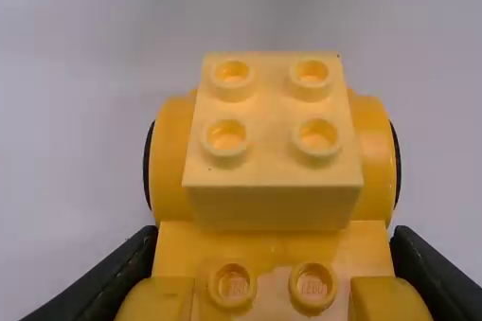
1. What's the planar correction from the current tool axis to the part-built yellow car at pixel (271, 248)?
left 0 millimeters, then up 12 millimeters
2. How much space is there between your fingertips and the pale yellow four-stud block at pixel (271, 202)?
32 millimeters
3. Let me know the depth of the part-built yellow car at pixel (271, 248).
79 millimeters
